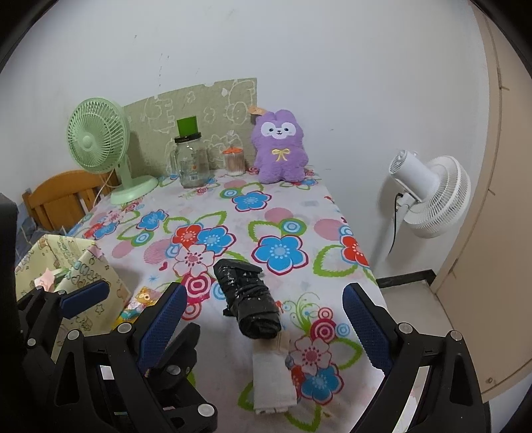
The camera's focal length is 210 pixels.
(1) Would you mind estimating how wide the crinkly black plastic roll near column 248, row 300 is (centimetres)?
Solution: 4.7
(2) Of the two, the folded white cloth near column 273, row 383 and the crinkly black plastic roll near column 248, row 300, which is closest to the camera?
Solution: folded white cloth
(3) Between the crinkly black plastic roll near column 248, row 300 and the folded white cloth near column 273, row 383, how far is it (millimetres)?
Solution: 84
